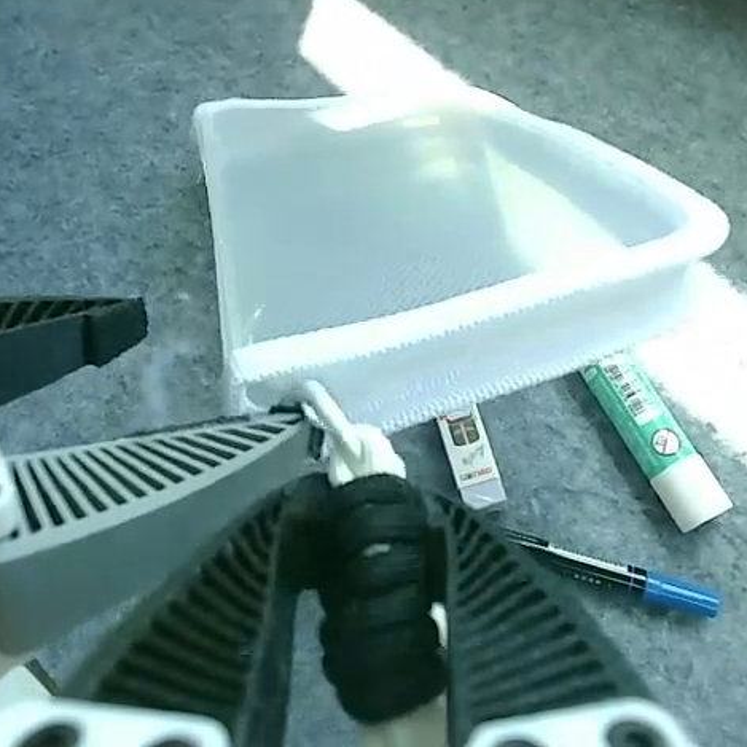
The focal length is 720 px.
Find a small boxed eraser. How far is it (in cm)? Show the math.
Location: (462, 429)
Endpoints: (451, 466), (492, 452)
Size in pixels = √((492 - 451)² + (466 - 452)²) = 43 px
Physical size ≈ 1.5 cm
Depth = focal length × physical size / size in pixels = 720 × 1.5 / 43 = 25.1 cm
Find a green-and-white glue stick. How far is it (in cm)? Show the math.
Location: (682, 480)
Endpoints: (632, 453), (677, 425)
Size in pixels = √((677 - 632)² + (453 - 425)²) = 53 px
Physical size ≈ 1.8 cm
Depth = focal length × physical size / size in pixels = 720 × 1.8 / 53 = 24.5 cm
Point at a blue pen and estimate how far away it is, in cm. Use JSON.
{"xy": [657, 588], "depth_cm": 24.4}
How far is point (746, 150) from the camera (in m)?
0.323
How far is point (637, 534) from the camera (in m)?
0.260
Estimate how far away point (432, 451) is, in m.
0.276
